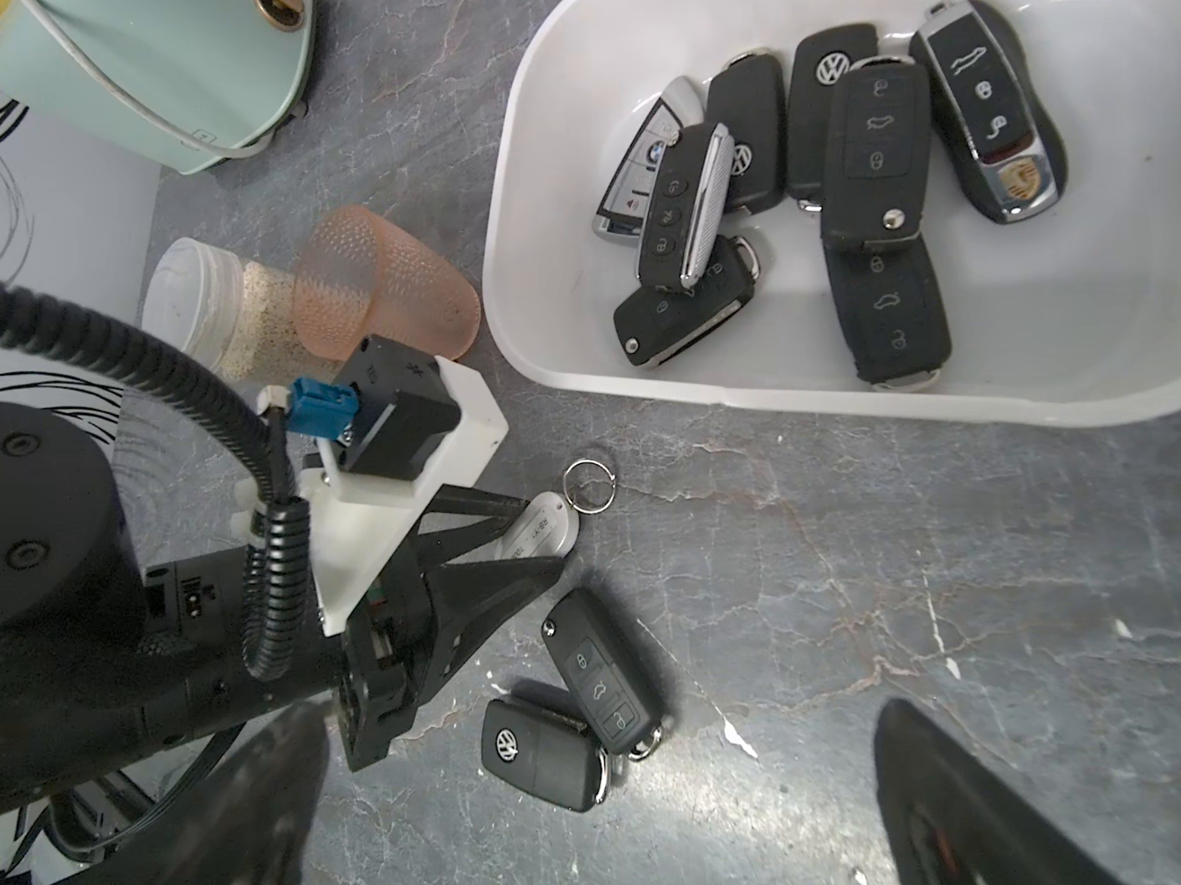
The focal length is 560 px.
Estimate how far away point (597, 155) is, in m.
0.286
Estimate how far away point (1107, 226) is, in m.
0.183
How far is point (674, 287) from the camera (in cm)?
23.3
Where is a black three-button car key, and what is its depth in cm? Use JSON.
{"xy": [593, 655], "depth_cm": 24.7}
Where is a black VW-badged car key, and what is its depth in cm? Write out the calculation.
Pixel: (749, 87)
Edges: (745, 54), (745, 210)
Apparent span = 210 − 54 = 156 px
True span ≈ 6.6 cm
Depth = focal length × true span / apparent span = 560 × 6.6 / 156 = 23.7 cm
